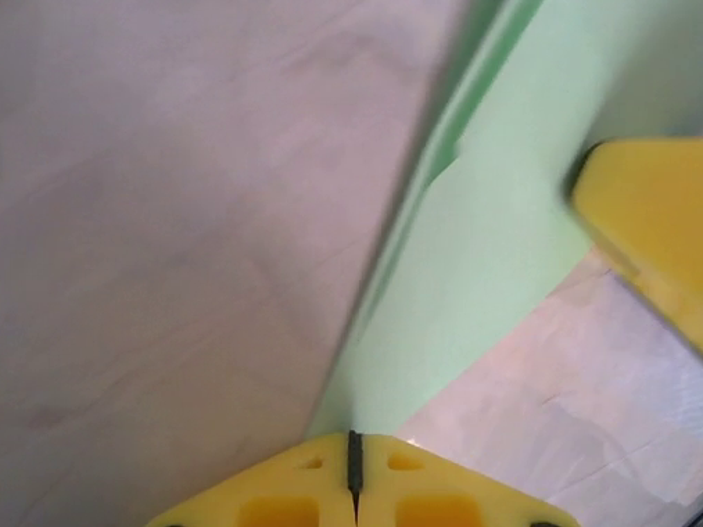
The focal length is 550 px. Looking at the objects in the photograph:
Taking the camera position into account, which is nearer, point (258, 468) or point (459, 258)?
point (258, 468)

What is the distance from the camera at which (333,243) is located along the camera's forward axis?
7.8cm

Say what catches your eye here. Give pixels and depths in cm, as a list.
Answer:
- paper [512, 203]: 10.2 cm

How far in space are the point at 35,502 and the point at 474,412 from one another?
8.6 cm

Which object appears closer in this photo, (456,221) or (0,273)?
(0,273)

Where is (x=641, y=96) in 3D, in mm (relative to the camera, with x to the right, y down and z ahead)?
(64, -37, 120)

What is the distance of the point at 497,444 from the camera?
13.2 centimetres

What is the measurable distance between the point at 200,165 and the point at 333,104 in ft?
0.064

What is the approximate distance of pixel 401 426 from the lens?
0.103 metres

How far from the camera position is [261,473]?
0.075 meters

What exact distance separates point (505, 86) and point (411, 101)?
0.021m

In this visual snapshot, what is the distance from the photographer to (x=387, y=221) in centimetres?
8.3

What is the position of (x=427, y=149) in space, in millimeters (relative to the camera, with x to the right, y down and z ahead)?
(12, -17, 83)

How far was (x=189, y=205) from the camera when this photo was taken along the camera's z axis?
62mm

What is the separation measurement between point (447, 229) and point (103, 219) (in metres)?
0.055

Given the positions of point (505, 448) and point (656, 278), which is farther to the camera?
point (505, 448)

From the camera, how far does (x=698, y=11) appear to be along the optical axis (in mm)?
124

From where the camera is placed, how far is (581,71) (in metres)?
0.102
